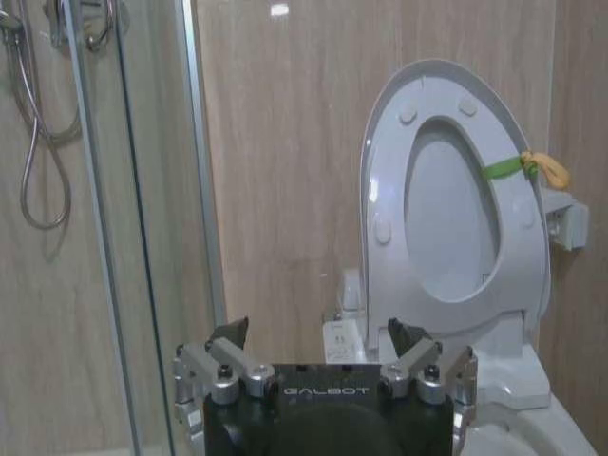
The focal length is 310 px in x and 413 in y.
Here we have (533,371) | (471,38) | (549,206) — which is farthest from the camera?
(471,38)

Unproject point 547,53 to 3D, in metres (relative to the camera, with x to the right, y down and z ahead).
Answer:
(0.737, -0.416, 0.940)

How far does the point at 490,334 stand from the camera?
673 mm

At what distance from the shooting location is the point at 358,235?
0.985m

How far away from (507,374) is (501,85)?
67.8 cm

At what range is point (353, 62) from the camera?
93.8cm

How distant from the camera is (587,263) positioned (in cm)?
87.0

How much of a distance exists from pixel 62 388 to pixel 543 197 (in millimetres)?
1544

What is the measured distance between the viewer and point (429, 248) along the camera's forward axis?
0.692 metres

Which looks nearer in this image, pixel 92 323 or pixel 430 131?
pixel 430 131

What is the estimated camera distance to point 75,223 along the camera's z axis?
38.08 inches

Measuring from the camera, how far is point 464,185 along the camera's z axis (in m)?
0.686

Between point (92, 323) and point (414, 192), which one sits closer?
point (414, 192)

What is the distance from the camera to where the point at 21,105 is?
90.4 centimetres

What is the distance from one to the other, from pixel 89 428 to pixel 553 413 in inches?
50.80

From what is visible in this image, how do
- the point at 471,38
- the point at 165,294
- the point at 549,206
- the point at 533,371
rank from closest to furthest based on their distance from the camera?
the point at 533,371
the point at 165,294
the point at 549,206
the point at 471,38

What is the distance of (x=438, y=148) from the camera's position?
68.6cm

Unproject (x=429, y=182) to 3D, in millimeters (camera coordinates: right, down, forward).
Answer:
(271, -85, 686)

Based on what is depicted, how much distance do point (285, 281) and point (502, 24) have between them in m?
0.896

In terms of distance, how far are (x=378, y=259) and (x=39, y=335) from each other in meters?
1.100

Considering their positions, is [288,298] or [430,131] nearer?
[430,131]

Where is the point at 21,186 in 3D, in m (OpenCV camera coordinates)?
(-0.879, -0.109, 0.940)

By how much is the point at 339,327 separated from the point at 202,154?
0.558 meters
